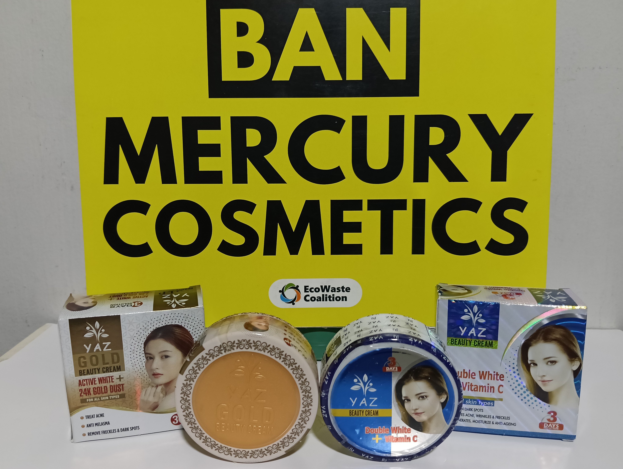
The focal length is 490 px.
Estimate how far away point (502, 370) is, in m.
0.24
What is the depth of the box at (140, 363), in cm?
26.0
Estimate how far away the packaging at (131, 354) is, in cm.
26.0
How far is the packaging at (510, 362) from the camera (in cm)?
25.3
